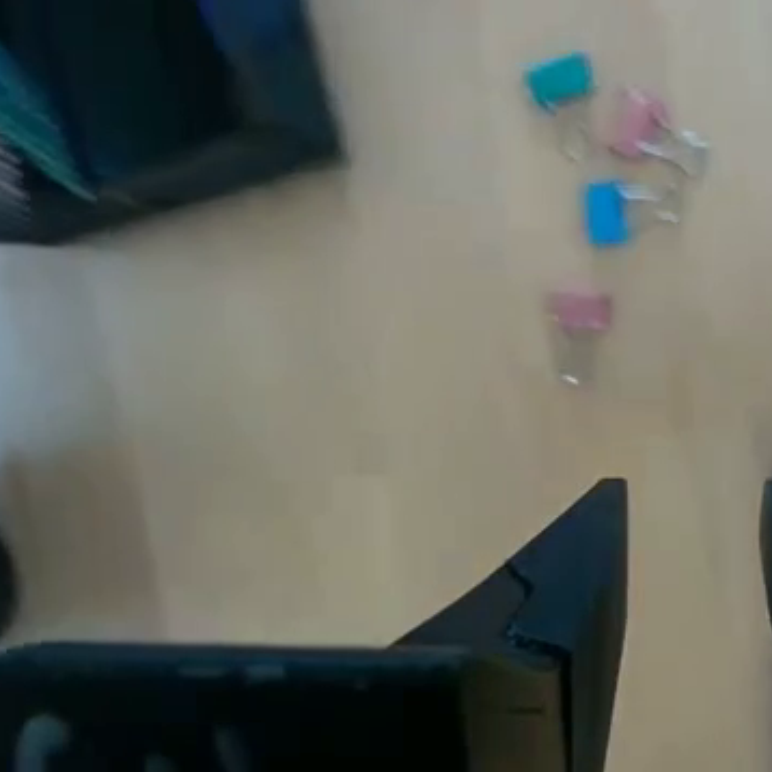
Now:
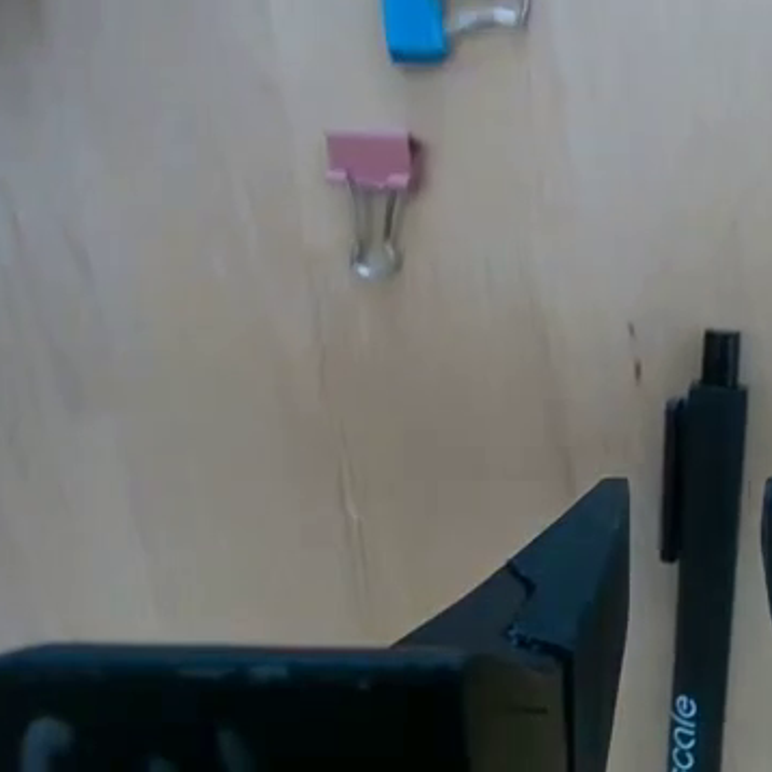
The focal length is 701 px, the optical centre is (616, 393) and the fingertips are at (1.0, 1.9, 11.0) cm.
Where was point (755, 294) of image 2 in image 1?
out of view
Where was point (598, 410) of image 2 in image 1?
[729, 474]
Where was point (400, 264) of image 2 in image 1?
[594, 376]
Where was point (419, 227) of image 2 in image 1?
[607, 352]
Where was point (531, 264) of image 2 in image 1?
[683, 376]
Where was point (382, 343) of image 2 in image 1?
[580, 428]
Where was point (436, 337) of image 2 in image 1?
[619, 424]
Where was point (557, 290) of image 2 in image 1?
[701, 393]
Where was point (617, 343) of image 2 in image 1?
[742, 429]
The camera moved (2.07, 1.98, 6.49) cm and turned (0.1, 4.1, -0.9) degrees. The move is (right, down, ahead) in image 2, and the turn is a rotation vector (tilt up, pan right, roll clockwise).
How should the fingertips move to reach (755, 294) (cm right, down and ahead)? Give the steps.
Match in image 1: out of view, so can't triangulate
Depth by eye ~ 12.5 cm
Right of the camera = (x - centre x) * depth / focal length = (755 - 616) * 12.5 / 701 = 2.5 cm
Down from the camera = (y - centre y) * depth / focal length = (294 - 393) * 12.5 / 701 = -1.8 cm
From the fingertips = (right, down, depth) - fingertips = (2.5, -1.8, 12.5) - (1.0, 1.9, 11.0) = (1.5, -3.7, 1.5) cm
Would closing now pinch that exact spot? no
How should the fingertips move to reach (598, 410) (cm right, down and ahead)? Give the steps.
Match in image 1: (729, 474)
Lens distortion: small
Corrected for the turn = (729, 474) rotated by (-0.1, -4.1, 0.9) degrees = (677, 476)
Shift in x = 677 - 598 = 79 px
Pixels from centre = 677 - 616 = 61 px
Depth = (focal length * move right - pixels from centre * move ahead) / shift = (701 * 2.07 - 61 * 6.49) / 79 = (1451.07 - 395.89) / 79 = 1055.18 / 79 = 13.4 cm
Right of the camera = (x - centre x) * depth / focal length = (598 - 616) * 13.4 / 701 = -0.3 cm
Down from the camera = (y - centre y) * depth / focal length = (410 - 393) * 13.4 / 701 = 0.3 cm
From the fingertips = (right, down, depth) - fingertips = (-0.3, 0.3, 13.4) - (1.0, 1.9, 11.0) = (-1.3, -1.6, 2.4) cm
Would closing now pinch that exact spot? no
